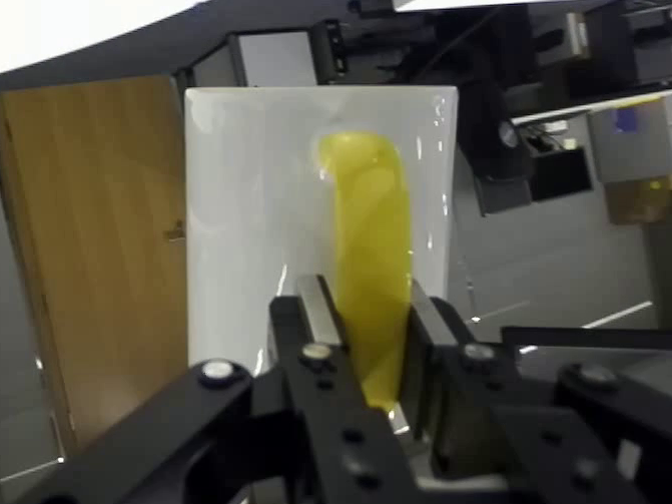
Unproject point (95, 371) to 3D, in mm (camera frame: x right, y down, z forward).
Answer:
(-1316, 658, 3619)

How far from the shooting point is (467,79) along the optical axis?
3267 millimetres

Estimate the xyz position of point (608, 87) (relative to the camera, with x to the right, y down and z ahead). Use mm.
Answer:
(1737, -1074, 4795)

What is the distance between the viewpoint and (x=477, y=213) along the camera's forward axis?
4860mm

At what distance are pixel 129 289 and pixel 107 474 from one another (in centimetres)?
381.7

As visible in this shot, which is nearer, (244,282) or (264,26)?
(244,282)

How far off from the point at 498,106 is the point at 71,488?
3.23 metres

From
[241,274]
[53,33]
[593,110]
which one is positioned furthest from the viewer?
[593,110]

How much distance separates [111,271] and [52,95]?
3.324 feet

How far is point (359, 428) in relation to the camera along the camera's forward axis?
100 millimetres

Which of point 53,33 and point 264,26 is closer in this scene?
point 53,33

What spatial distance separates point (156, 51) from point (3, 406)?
79.36 inches

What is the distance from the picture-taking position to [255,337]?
0.18m

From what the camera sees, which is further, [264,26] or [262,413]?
[264,26]

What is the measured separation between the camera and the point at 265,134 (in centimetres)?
16.7

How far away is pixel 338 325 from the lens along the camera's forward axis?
145mm

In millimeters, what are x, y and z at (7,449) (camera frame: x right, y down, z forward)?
(-1708, 1036, 3376)

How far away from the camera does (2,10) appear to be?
0.44 metres

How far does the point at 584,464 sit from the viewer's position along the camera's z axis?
0.319 feet

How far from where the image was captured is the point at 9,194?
3.38 m

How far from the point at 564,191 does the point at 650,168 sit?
562 mm

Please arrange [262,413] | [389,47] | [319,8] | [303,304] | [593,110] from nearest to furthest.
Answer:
[262,413] → [303,304] → [319,8] → [389,47] → [593,110]

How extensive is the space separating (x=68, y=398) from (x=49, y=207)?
1033mm
